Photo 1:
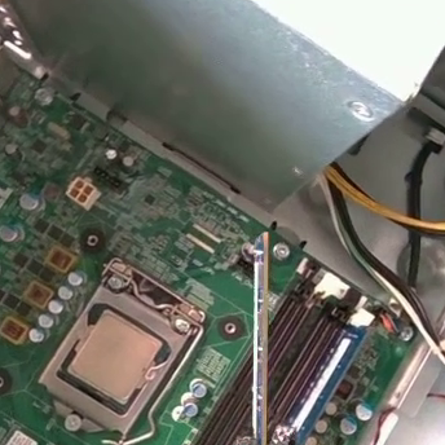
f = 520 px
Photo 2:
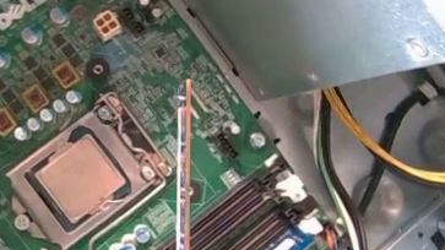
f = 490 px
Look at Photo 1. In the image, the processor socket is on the left.
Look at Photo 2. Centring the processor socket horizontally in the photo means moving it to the right.
